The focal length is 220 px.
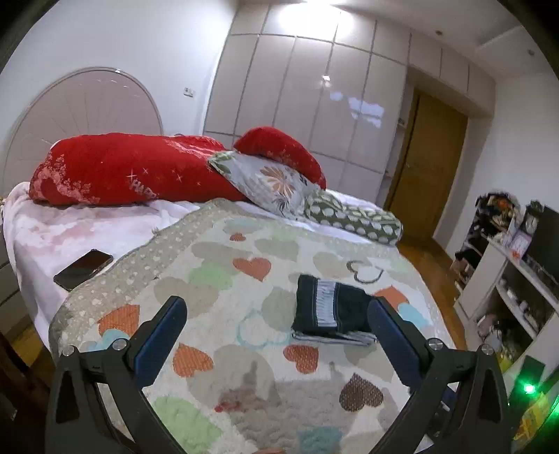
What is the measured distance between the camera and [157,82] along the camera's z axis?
4.161 feet

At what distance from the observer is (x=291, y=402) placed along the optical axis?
22.6 centimetres

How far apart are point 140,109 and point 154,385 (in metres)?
1.822

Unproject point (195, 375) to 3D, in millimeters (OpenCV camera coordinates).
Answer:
(-114, 194, 234)

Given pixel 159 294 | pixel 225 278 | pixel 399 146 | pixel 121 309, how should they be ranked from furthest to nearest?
1. pixel 399 146
2. pixel 225 278
3. pixel 159 294
4. pixel 121 309

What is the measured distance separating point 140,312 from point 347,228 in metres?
0.749

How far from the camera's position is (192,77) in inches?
65.51

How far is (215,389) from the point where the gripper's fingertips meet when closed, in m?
0.212

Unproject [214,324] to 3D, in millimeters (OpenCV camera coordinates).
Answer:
(-106, 151, 329)

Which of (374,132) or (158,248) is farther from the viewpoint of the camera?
(374,132)

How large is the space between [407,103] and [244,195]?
270.5 centimetres

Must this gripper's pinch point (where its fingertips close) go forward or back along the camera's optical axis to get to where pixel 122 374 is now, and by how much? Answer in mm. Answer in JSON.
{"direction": "back", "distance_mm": 84}

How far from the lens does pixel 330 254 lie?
62.9 cm

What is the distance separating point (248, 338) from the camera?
31.9 centimetres

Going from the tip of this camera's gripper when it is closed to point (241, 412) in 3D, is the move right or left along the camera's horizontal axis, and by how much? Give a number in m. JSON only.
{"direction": "left", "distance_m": 0.045}

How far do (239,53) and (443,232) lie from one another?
11.663 ft

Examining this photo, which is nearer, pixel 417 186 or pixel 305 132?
pixel 305 132

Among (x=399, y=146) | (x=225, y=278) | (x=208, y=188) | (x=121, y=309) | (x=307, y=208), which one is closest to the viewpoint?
(x=121, y=309)

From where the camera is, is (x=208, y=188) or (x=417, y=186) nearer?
(x=208, y=188)

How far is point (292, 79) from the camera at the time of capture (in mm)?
1839

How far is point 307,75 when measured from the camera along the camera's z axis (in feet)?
5.865

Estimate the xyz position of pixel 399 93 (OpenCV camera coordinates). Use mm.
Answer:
(1285, -1486, 1623)

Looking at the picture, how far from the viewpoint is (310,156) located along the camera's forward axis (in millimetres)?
1021

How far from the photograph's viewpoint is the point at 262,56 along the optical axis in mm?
1771

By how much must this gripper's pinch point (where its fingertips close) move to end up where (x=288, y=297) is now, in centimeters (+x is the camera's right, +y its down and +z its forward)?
(2.3, 9.4, 30.3)

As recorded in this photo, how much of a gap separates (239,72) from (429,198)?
2970 millimetres

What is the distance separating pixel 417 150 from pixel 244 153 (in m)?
2.573
